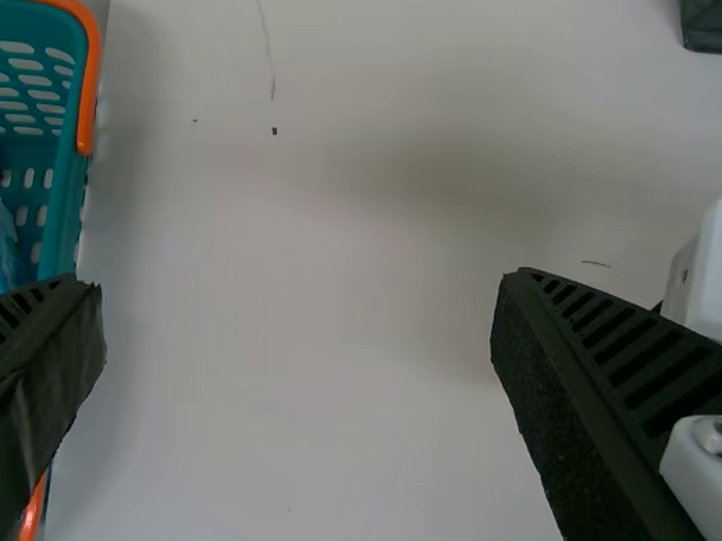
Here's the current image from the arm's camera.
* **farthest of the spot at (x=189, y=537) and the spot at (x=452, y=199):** spot at (x=452, y=199)
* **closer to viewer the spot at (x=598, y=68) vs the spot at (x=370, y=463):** spot at (x=370, y=463)
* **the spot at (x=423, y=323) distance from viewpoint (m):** 0.378
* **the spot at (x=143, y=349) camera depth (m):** 0.344
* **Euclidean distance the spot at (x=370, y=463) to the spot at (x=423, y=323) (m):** 0.098
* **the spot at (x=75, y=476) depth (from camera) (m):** 0.321
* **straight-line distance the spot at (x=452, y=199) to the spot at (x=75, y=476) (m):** 0.307
